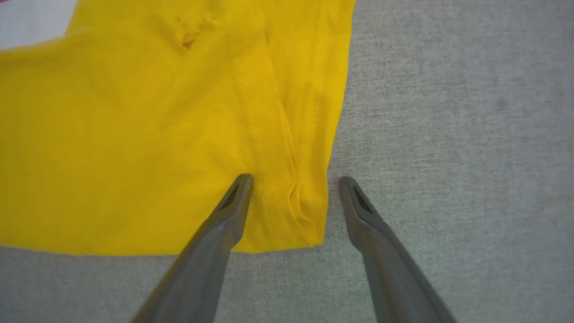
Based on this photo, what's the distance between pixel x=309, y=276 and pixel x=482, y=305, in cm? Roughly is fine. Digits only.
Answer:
8
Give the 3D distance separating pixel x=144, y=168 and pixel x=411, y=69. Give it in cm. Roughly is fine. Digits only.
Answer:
13
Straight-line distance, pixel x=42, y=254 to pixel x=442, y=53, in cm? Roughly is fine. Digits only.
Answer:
22
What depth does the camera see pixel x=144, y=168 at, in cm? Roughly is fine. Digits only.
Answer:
10
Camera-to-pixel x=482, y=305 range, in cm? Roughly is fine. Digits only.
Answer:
9
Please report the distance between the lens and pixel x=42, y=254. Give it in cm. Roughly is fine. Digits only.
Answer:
11
